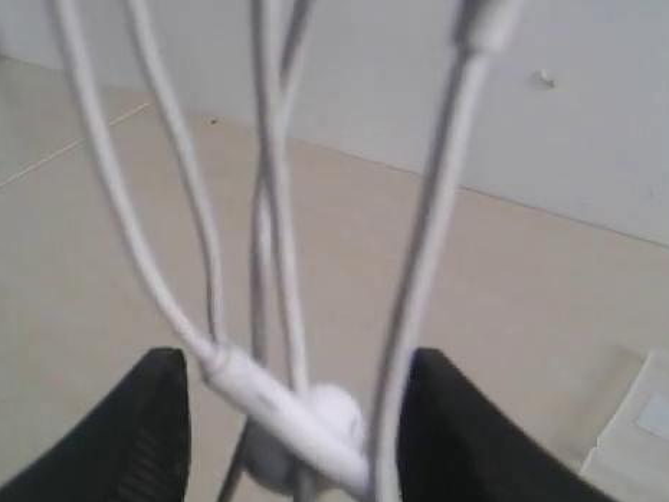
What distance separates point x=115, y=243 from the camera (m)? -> Approx. 0.664 m
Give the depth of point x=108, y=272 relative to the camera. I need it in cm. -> Approx. 63.0 cm
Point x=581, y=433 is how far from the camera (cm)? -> Approx. 45.7 cm
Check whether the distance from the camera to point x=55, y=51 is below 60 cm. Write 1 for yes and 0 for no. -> 0
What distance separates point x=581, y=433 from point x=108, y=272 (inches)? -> Approx. 15.9 in
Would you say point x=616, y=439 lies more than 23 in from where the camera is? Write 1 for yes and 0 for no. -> 0
